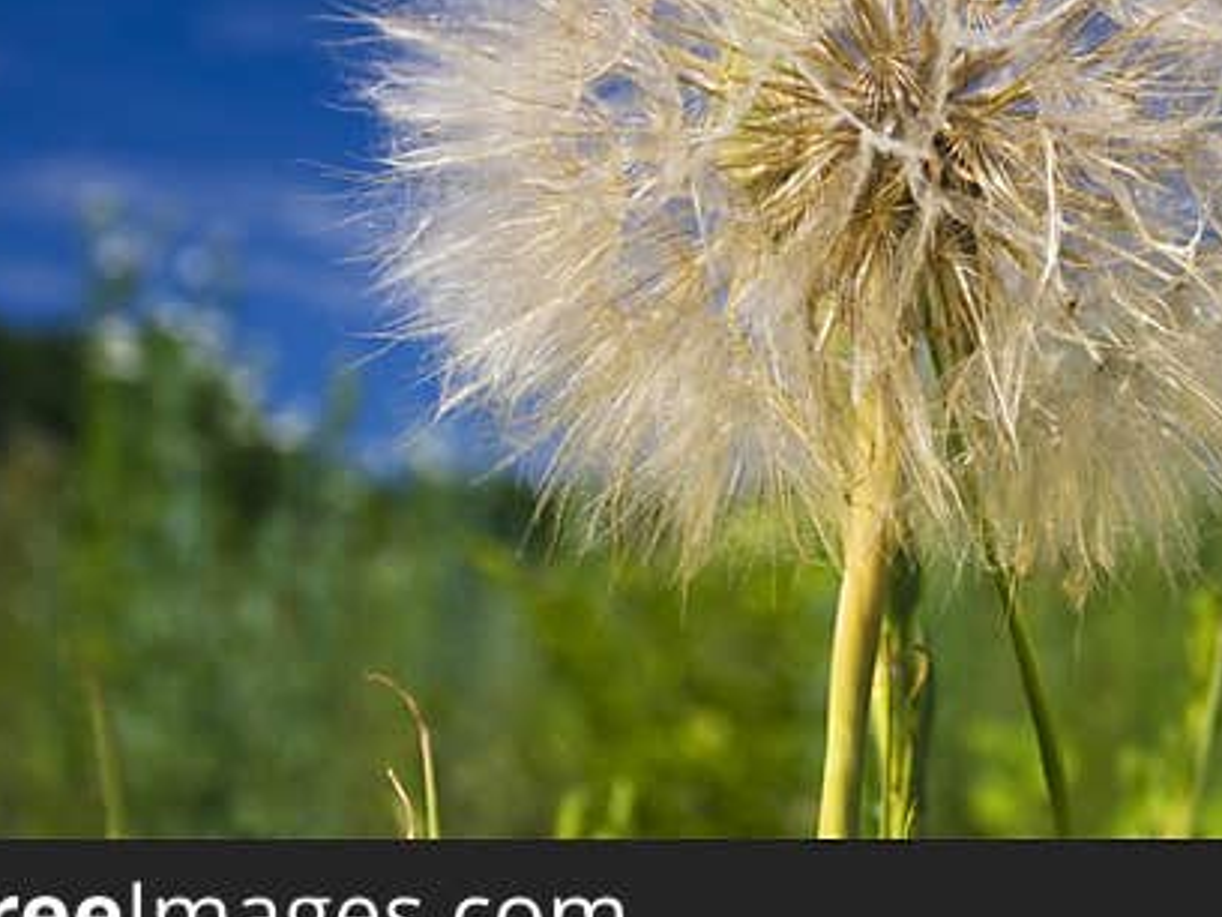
- range to the green stem near column 855, row 642: 20.6 centimeters
- depth of the point at column 1196, row 70: 24.2 centimeters
- the dandelion seed near column 909, row 112 depth from viewpoint: 23.5 centimeters
- estimated 3D distance, the green stem near column 855, row 642 to the dandelion seed near column 909, row 112: 4.6 centimeters
- the point at column 1199, row 304 camera depth: 23.4 centimeters
- the point at column 846, row 34 depth estimate: 23.9 centimeters
